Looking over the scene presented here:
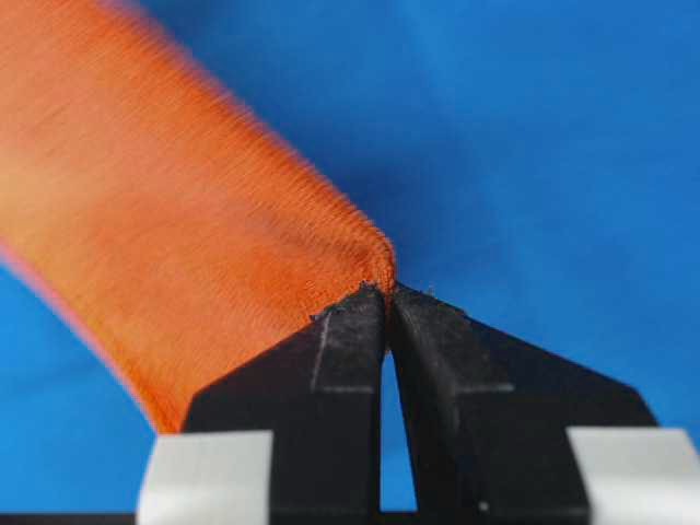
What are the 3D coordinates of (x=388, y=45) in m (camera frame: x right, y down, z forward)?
(0.020, -0.106, 0.330)

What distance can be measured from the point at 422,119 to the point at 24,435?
0.214m

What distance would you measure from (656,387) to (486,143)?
12.6 centimetres

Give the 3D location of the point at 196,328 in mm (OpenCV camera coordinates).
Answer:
(-55, 21, 263)

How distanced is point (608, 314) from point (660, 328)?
0.022 m

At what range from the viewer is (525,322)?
0.981 ft

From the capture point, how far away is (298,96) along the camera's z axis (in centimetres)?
32.4

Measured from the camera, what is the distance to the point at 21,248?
0.285 metres

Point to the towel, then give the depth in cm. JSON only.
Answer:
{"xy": [164, 230], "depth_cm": 26.2}

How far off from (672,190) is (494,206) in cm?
7.8

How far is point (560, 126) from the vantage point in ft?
1.048

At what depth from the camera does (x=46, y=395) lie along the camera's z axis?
11.31 inches

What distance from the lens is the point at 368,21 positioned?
1.093 ft

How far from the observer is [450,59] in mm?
328

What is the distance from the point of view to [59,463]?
281mm
